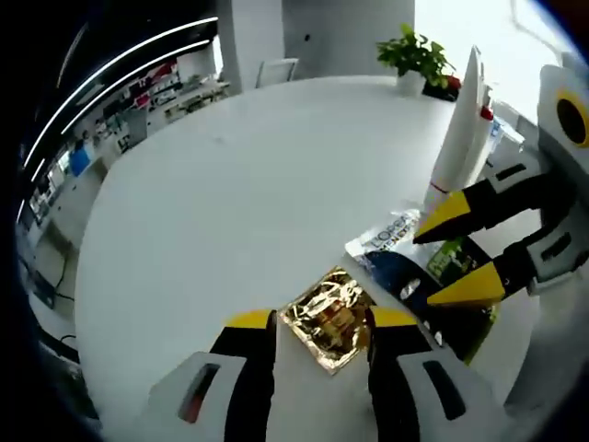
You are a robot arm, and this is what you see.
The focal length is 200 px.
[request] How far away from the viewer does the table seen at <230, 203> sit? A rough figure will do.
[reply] 0.22 meters, roughly.
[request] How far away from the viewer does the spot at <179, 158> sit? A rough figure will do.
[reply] 0.33 meters, roughly.
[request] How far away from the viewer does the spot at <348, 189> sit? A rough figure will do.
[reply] 0.22 meters, roughly.
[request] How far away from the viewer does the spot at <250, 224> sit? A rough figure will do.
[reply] 0.20 meters, roughly.
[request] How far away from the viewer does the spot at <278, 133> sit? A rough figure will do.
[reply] 0.34 meters, roughly.
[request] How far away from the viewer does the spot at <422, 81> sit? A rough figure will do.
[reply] 0.61 meters, roughly.
